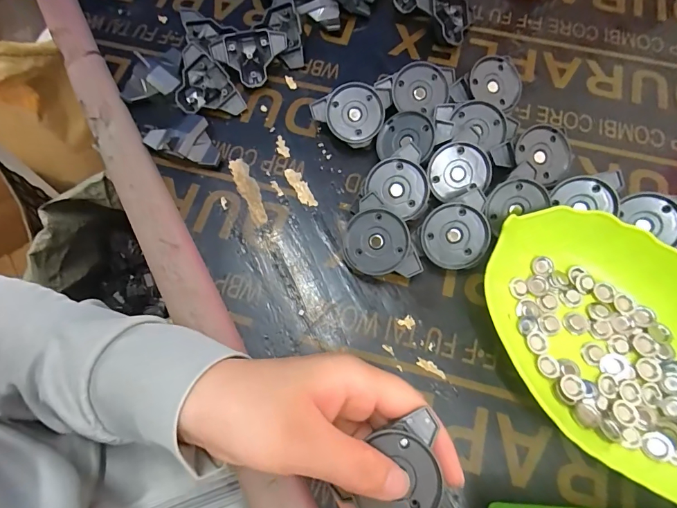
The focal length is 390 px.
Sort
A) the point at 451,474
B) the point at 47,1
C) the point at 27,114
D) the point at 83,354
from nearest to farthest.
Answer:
the point at 451,474 < the point at 83,354 < the point at 47,1 < the point at 27,114

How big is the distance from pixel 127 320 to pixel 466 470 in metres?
0.214

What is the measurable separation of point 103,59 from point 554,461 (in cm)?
43.4

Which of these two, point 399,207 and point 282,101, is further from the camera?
point 282,101

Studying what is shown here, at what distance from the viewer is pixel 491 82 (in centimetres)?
29.0

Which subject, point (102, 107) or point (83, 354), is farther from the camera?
point (102, 107)

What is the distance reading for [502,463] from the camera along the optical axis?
222 millimetres

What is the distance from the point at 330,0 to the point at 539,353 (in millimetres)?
319

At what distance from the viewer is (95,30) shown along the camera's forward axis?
13.37 inches

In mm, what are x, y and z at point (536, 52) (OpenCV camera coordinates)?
(166, -169, 324)

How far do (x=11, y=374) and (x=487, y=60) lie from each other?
0.375 metres

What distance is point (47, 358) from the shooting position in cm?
21.7

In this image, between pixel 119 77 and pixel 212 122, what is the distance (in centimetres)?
9.6

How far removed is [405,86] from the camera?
0.290 m

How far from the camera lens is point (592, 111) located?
0.306 m

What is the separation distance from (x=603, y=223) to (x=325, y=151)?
0.193m

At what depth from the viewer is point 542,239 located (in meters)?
0.251

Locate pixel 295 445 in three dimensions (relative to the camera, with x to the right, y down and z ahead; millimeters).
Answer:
(-18, 80, 162)

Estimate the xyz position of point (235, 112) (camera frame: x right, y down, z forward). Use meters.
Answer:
(-0.082, -0.113, 0.307)

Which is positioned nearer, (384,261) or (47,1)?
(384,261)

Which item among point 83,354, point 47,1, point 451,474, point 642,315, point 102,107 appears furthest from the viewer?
point 47,1

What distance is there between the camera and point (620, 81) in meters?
0.313

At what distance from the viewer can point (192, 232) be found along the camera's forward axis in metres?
0.274
